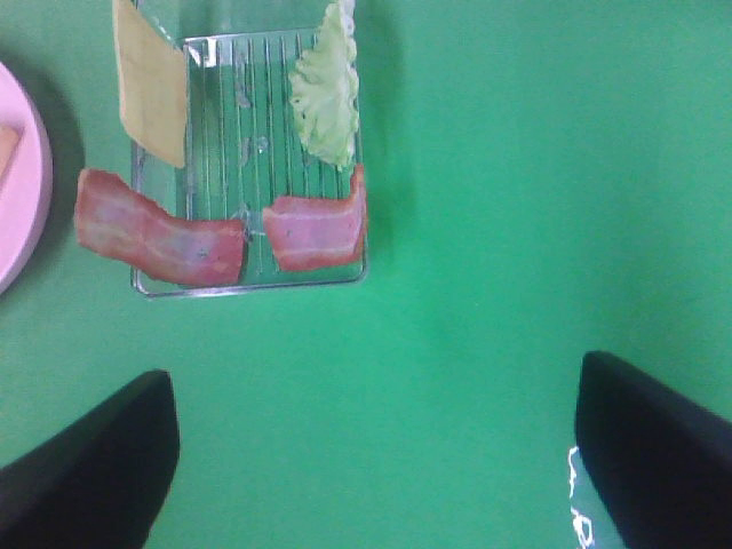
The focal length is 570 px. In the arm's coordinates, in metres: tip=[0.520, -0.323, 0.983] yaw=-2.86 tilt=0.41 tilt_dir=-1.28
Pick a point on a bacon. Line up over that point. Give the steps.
Bacon: pixel (317, 229)
Where the gripper would land: (357, 318)
Error right in the picture ≈ -0.025 m
Error up in the picture ≈ 0.056 m
Picture right, in the arm's axes = (cos(yaw), sin(yaw)) = (cos(-2.86), sin(-2.86)) = (-0.961, -0.278)
Picture up, in the arm's axes = (-sin(yaw), cos(yaw)) = (0.278, -0.961)
Move = error right · picture right + error up · picture up = -0.025 · (-0.961, -0.278) + 0.056 · (0.278, -0.961) = (0.040, -0.047) m
Goal = tip + move = (0.520, -0.323) + (0.040, -0.047) = (0.560, -0.370) m
Distance to move = √(0.040² + (-0.047)²) = 0.062 m
Lined up before the move (within 0.02 m)? 0.062 ≥ 0.02, so no
